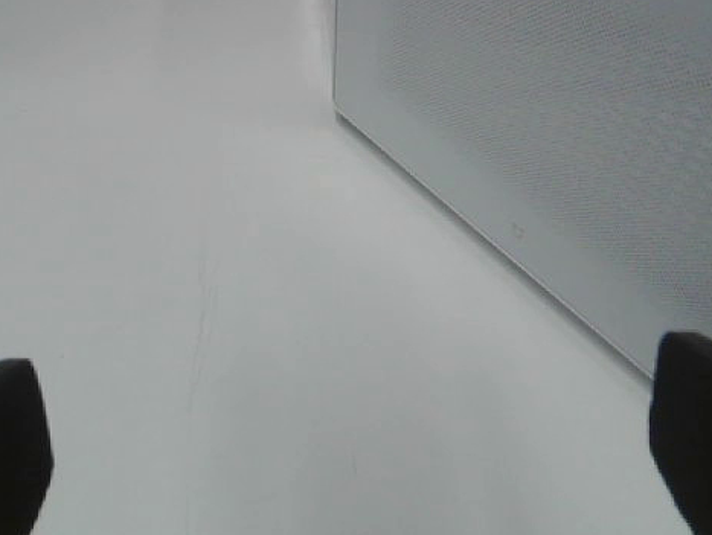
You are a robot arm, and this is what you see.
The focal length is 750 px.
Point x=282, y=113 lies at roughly 55.9cm from the camera.
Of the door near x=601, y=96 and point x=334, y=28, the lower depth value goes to the door near x=601, y=96.
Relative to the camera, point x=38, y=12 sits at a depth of 63.2cm.
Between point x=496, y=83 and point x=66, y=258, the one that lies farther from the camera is point x=66, y=258.
